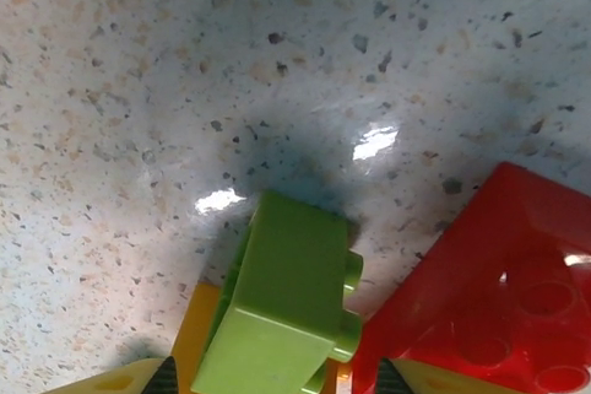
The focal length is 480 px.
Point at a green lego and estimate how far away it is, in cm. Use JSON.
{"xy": [282, 322], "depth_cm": 7.9}
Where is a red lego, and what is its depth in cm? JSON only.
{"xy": [538, 285], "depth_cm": 7.8}
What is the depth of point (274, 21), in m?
0.080
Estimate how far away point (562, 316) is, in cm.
7.6
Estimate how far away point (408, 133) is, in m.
0.088
